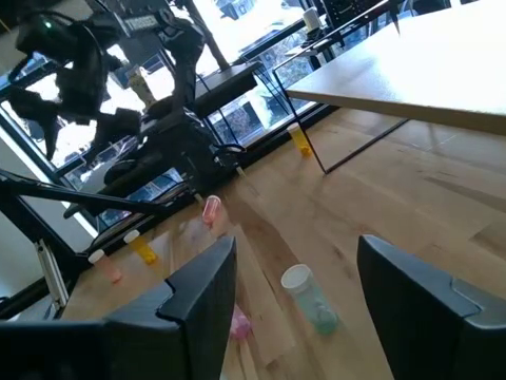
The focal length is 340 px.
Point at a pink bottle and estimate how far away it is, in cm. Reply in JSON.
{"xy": [98, 259], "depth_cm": 58.9}
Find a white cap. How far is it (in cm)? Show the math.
Pixel: (297, 276)
Edges: (286, 289), (308, 267)
Apparent size = sqrt((308 - 286)**2 + (289 - 267)**2) = 31 px
Actual size ~ 2.6 cm
Distance = focal length * actual size / apparent size = 340 * 2.6 / 31 = 28.5 cm
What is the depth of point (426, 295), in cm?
6.8
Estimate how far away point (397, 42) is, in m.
0.40
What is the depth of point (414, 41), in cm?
36.5
